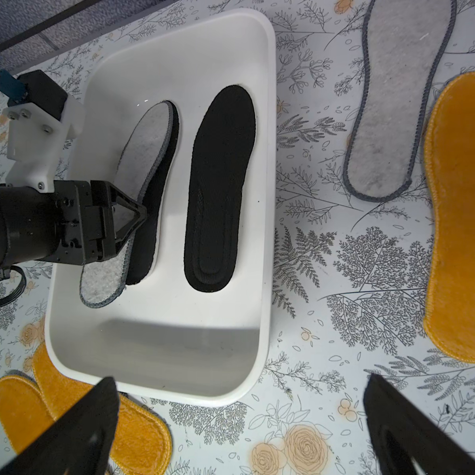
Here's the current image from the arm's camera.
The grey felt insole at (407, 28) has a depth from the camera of 28 cm.
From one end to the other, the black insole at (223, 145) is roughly 24 cm.
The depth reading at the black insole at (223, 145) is 32 cm.
